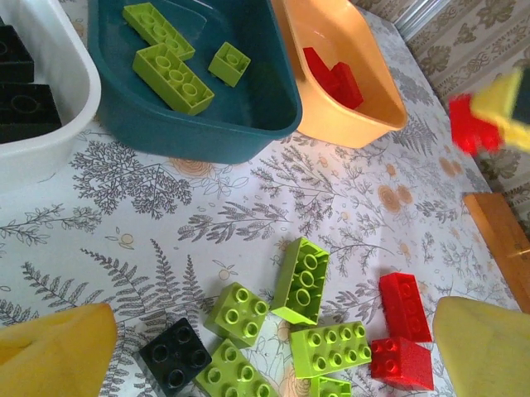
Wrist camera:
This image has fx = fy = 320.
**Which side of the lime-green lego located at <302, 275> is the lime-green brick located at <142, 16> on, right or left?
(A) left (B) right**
A

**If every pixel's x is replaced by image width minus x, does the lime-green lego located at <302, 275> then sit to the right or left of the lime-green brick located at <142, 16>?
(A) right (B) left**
B

